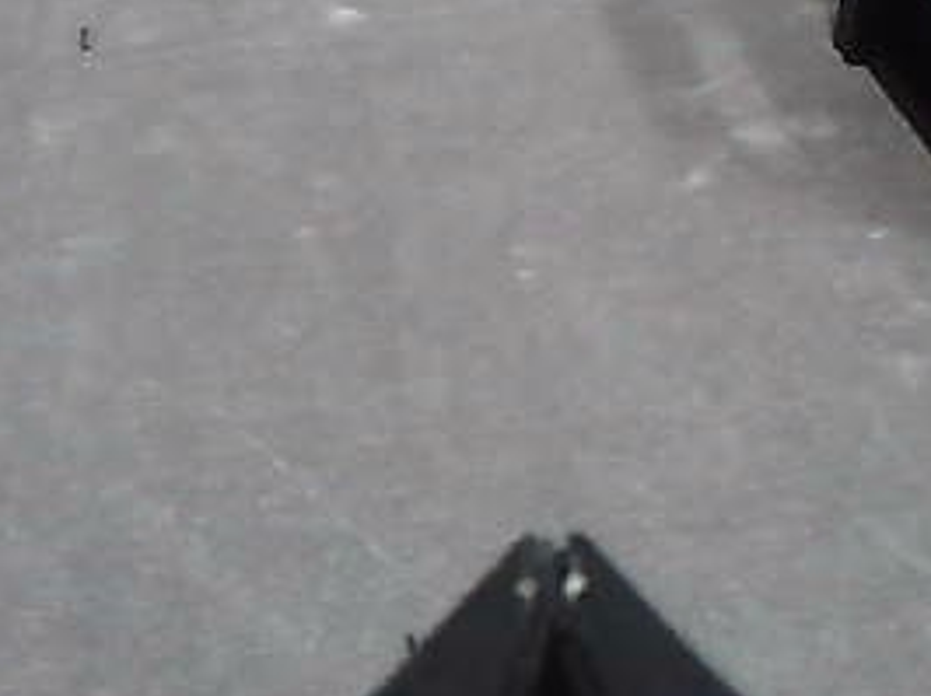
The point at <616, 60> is 0.00 m above the table.
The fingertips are 0.11 m off the table.
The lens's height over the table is 0.21 m.
